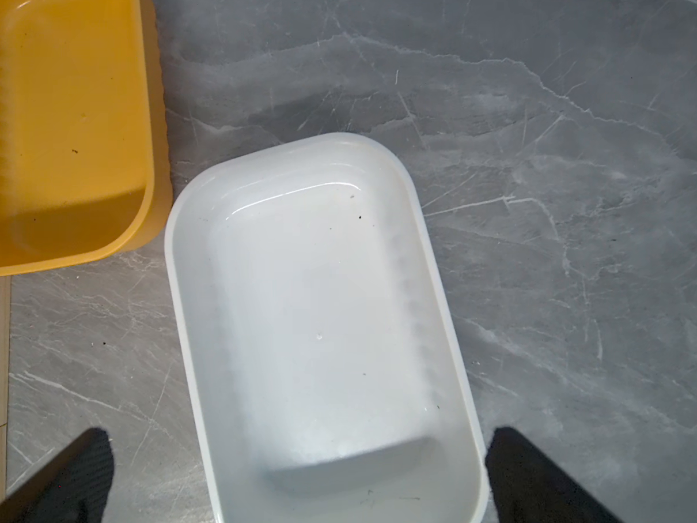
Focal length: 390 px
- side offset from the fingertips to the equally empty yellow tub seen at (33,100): Left: 22.5 centimeters
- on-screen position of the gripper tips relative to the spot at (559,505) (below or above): Above
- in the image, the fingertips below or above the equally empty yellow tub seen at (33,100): Below
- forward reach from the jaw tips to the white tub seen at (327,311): 17.8 centimeters
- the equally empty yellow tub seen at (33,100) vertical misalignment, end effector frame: Up: 2.5 centimeters
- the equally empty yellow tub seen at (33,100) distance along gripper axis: 28.8 centimeters
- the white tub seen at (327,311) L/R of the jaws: Right
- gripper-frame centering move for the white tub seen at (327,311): Right: 2.6 centimeters, down: 10.3 centimeters
